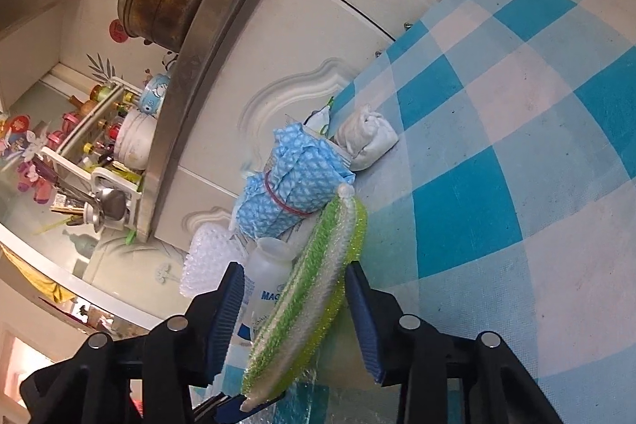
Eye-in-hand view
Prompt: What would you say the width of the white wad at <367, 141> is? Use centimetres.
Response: 3.6 cm.

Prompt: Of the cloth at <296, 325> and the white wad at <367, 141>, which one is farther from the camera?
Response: The white wad.

